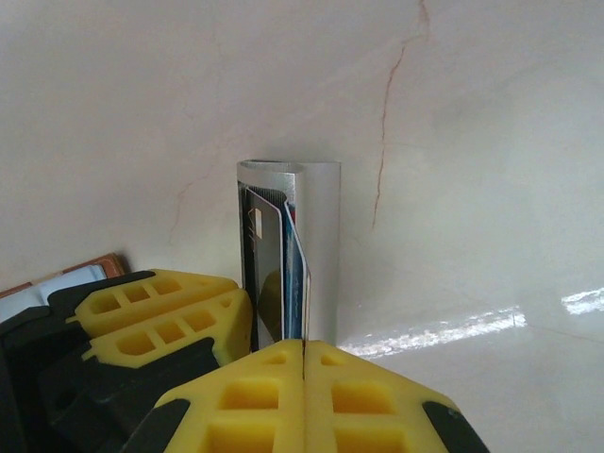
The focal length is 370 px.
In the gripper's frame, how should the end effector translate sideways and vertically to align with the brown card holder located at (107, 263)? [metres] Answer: Move 0.119m left and 0.047m down.
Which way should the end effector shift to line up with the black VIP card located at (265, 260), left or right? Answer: Pretty sure it's left.
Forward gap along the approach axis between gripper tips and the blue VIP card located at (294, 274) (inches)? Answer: 1.3in or so.
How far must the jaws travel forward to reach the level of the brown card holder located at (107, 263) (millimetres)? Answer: About 118mm, forward only.
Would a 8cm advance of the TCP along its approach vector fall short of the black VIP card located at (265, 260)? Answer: No
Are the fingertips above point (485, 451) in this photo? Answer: Yes.
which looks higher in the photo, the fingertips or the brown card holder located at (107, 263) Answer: The brown card holder located at (107, 263) is higher in the photo.
